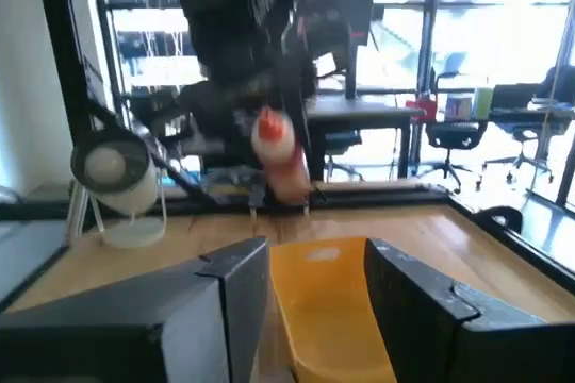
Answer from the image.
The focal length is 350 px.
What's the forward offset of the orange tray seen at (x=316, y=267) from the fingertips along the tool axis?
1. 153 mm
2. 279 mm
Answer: 2
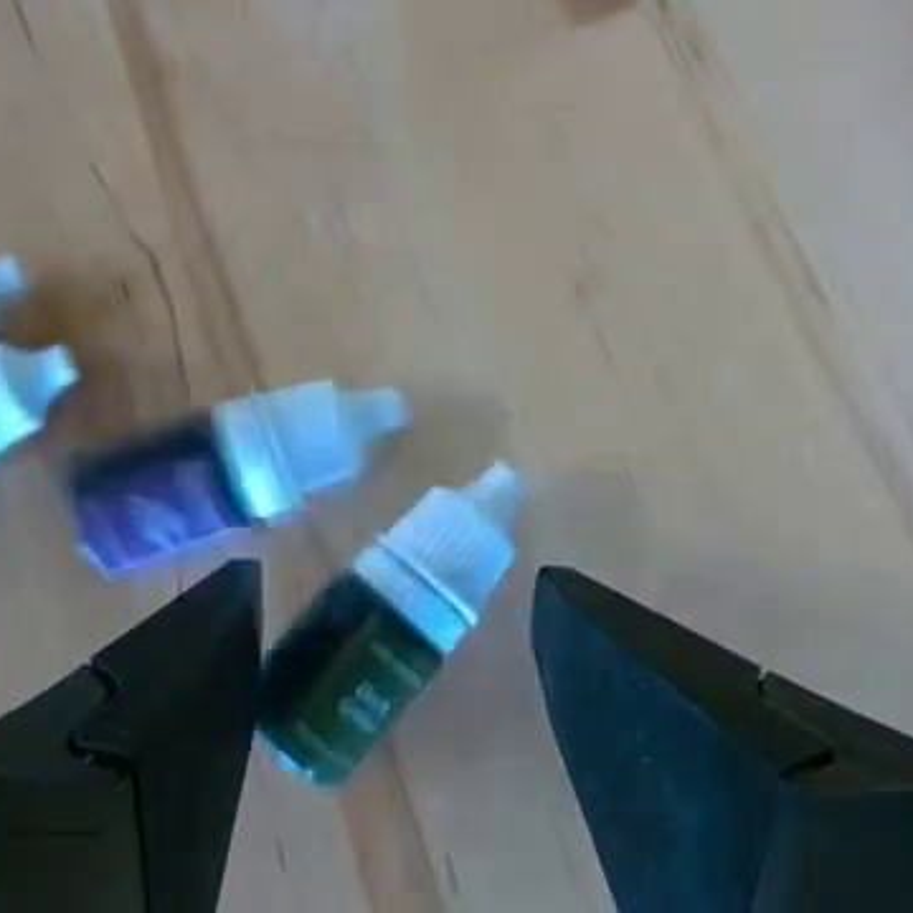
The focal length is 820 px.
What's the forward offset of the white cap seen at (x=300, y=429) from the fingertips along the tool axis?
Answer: 14 mm
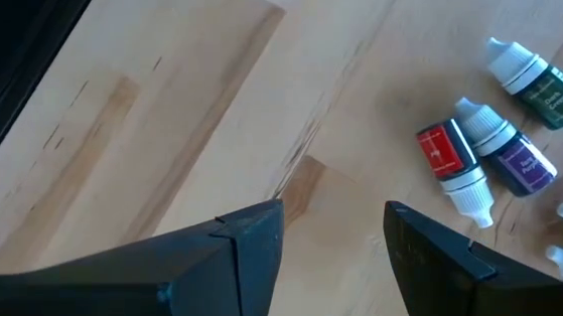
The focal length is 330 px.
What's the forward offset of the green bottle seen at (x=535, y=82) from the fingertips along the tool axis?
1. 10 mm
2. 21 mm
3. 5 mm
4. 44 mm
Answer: 4
